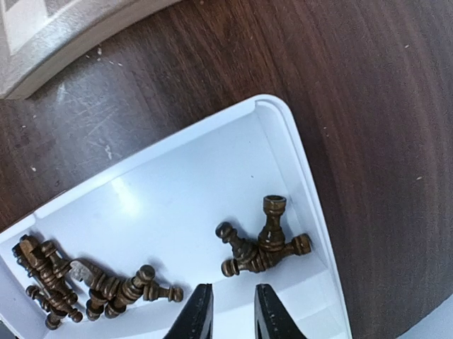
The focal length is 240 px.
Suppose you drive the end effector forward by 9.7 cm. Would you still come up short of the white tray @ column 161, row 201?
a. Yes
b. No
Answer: b. No
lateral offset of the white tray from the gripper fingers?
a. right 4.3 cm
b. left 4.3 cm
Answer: b. left 4.3 cm
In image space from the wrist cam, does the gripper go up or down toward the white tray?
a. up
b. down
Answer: a. up
